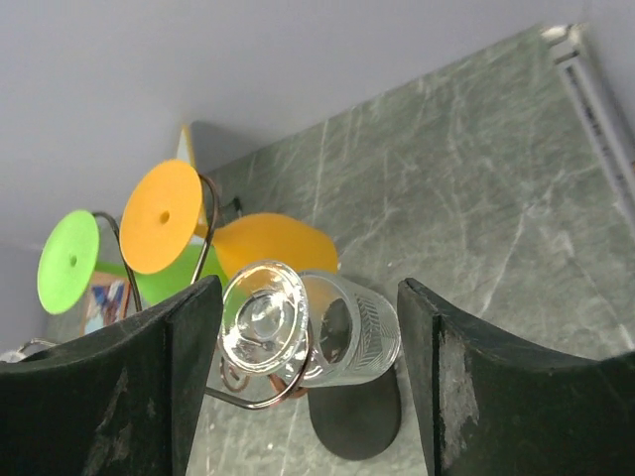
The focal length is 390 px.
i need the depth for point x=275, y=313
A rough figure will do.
8 inches
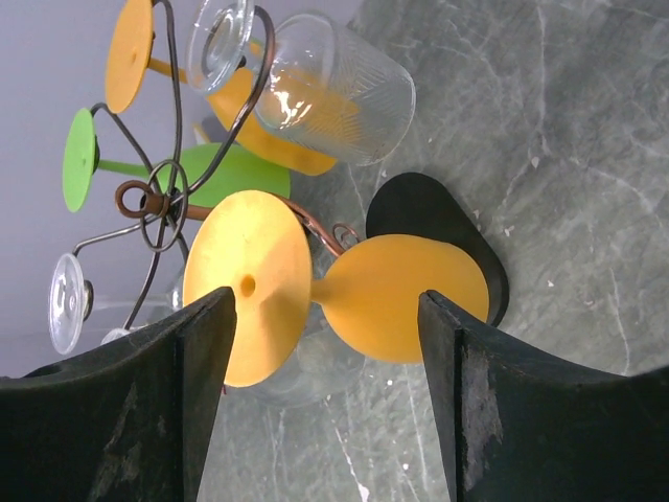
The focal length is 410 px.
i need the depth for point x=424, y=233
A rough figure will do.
18 inches
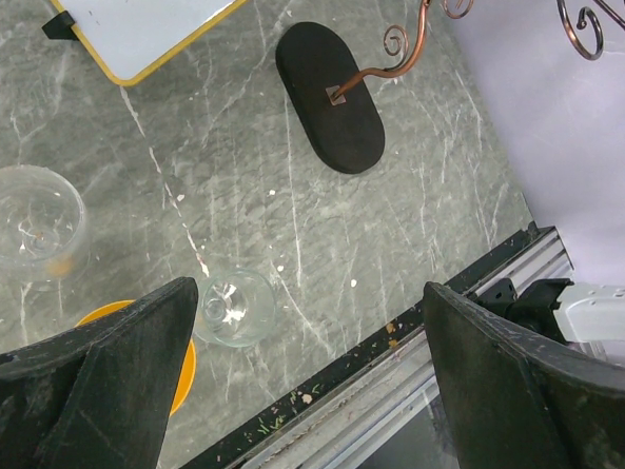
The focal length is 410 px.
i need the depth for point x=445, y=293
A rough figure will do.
5 inches
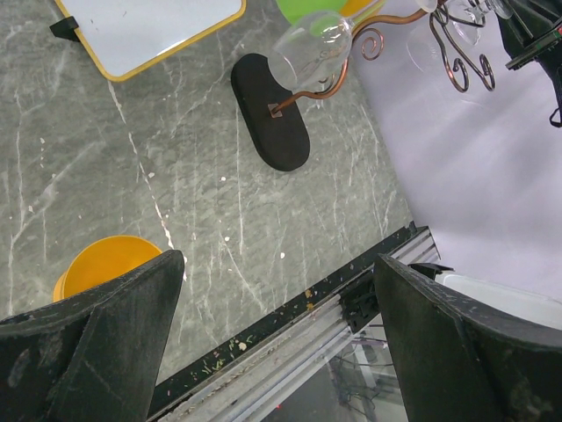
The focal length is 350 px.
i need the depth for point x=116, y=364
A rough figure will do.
4 inches
